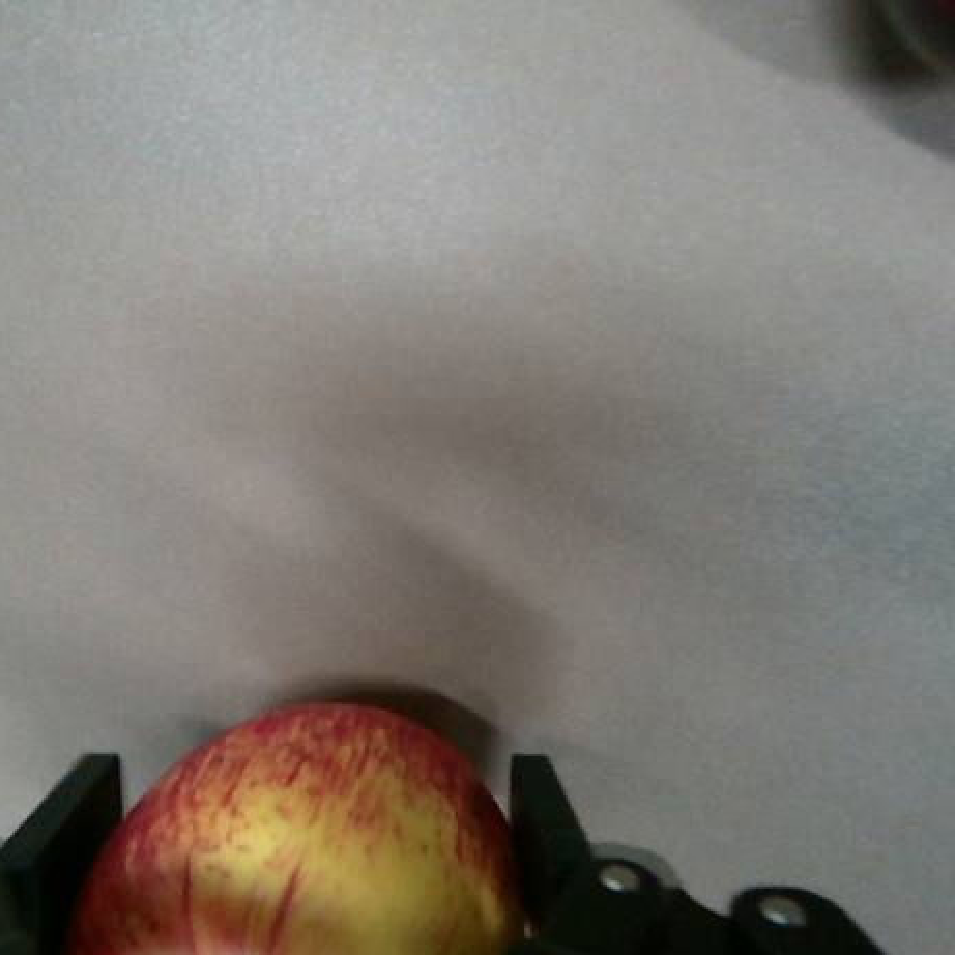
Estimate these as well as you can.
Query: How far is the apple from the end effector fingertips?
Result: 5.4cm
